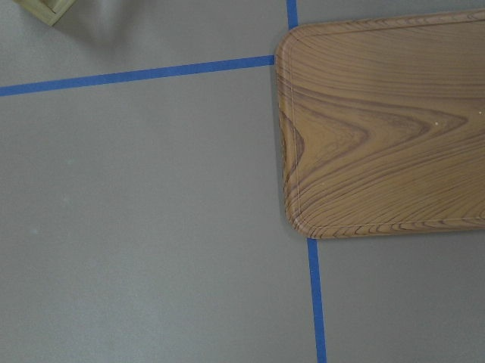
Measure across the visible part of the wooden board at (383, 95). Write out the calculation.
Real span ~ 21.4 cm
Edge pixels: (379, 19), (392, 233)
Apparent span = sqrt((392 - 379)**2 + (233 - 19)**2) = 214 px
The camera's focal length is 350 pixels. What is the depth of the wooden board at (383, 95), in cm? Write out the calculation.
Distance from the camera = focal length * real span / apparent span = 350 * 21.4 / 214 = 35.0 cm
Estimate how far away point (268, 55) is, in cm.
36.8
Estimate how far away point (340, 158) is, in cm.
35.8
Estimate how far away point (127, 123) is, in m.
0.382
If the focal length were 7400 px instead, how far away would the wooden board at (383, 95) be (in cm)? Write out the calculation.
Distance from the camera = focal length * real span / apparent span = 7400 * 21.4 / 214 = 740.0 cm
